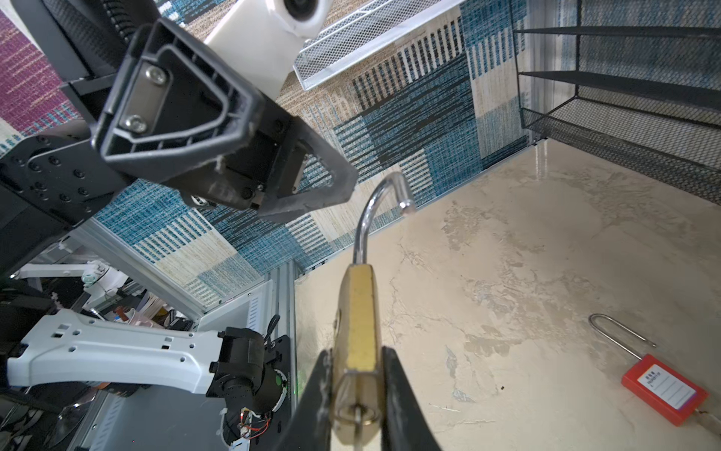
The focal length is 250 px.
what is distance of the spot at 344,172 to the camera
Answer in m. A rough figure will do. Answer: Roughly 0.13 meters.
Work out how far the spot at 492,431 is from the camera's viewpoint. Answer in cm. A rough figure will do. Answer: 30 centimeters.
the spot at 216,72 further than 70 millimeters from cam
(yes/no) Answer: Yes.
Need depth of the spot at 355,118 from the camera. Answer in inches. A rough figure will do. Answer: It's roughly 22 inches from the lens.
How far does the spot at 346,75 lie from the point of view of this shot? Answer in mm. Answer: It's roughly 510 millimeters from the lens.
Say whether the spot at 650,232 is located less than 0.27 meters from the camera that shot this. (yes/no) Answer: No.
